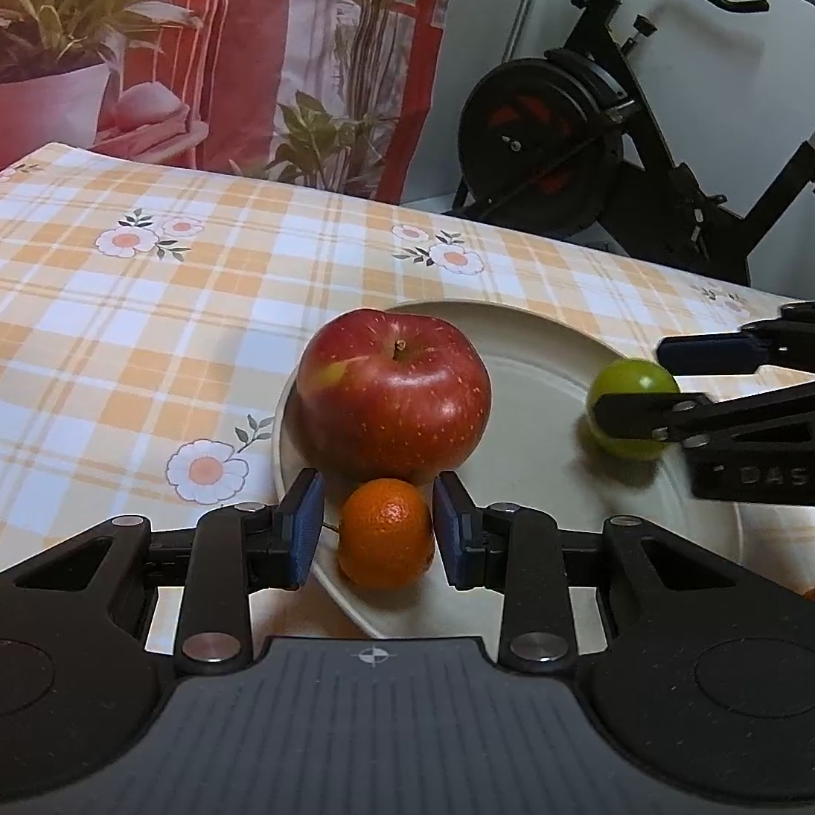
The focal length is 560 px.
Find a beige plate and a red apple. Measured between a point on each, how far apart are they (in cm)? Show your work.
Beige plate: pixel (528, 460), depth ≈ 22.9 cm
Red apple: pixel (392, 389), depth ≈ 16.9 cm
Gap across the image ≈ 7.0 cm
Depth gap = 22.9 − 16.9 = 6.0 cm
Total distance = √(gap across the image² + depth gap²) = √(7.0² + 6.0²) = 9.2 cm
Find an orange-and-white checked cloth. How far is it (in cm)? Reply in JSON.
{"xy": [94, 336], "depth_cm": 24.2}
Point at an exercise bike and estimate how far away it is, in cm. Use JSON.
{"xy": [545, 124], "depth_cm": 122.5}
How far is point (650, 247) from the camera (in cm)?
117.0
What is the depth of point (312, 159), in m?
0.789
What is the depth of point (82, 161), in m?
0.394
